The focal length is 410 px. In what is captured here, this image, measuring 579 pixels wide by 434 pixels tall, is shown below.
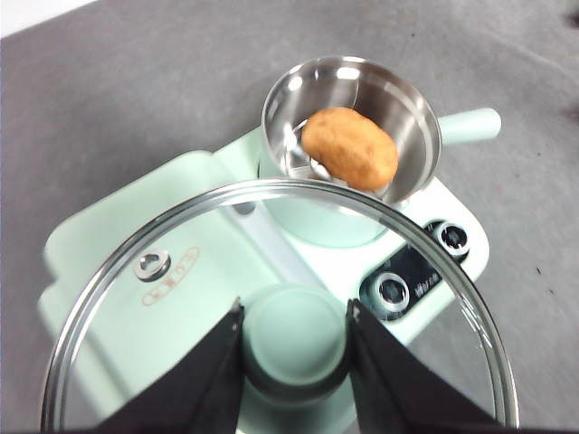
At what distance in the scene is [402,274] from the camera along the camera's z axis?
1.268 feet

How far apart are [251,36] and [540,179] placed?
0.426 m

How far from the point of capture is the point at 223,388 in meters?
0.092

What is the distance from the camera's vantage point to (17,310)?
0.390m

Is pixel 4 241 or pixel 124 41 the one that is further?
pixel 124 41

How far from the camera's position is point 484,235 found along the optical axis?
424mm

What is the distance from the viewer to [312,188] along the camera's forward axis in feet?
0.589

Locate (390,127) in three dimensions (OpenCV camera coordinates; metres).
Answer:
(0.090, -0.086, 0.396)

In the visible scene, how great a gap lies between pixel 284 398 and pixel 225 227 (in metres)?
0.266

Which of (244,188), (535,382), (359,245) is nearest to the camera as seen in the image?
(244,188)

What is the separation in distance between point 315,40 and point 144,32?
230mm

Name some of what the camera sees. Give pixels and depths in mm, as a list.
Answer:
- lid (270,307): 108 mm
- potato (350,147): 351 mm
- mint-green knob (294,332): 105 mm

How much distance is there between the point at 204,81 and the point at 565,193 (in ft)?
1.580

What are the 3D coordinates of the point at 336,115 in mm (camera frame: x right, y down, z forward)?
(36, -92, 367)

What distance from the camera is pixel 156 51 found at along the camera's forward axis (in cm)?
53.6

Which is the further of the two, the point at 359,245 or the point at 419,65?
the point at 419,65

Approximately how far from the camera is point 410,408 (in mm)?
71

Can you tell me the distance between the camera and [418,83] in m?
0.571
